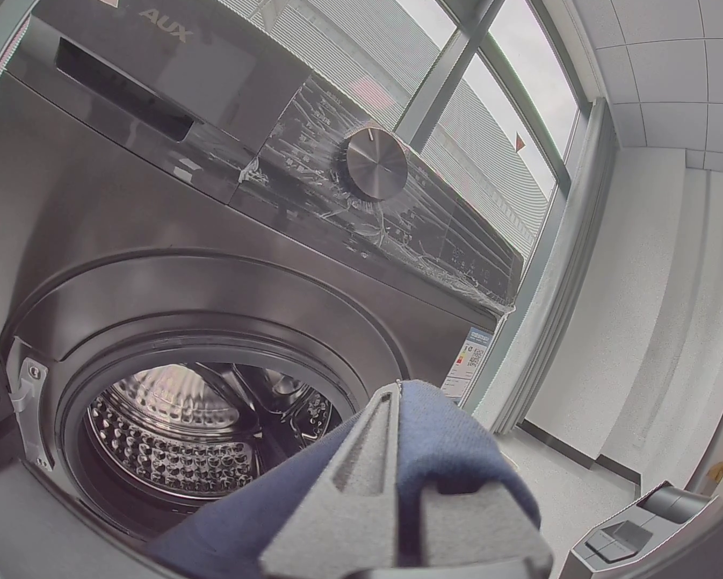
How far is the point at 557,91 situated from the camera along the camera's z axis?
4.523ft

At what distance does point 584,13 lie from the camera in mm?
830

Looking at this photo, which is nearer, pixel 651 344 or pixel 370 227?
pixel 370 227

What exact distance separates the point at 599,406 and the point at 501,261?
2.280 meters

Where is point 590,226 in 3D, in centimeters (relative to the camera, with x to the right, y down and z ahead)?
(176.8, -43.3, 169.3)

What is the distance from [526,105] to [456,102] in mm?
618

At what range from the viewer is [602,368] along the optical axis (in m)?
1.673

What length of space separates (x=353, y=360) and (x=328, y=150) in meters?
0.195

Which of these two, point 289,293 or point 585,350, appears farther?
point 585,350

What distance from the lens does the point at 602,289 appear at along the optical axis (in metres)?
1.773

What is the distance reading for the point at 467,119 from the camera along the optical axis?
3.689 feet

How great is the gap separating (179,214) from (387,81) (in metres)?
1.116

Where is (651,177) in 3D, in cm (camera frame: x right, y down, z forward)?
(252.7, -88.2, 151.1)

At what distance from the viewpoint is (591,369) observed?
173.4 centimetres

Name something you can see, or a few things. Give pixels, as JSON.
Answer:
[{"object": "blue shirt", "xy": [455, 447]}]

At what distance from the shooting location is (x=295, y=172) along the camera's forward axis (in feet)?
0.593

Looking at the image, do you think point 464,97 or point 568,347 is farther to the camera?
point 568,347

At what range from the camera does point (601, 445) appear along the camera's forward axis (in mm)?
1545
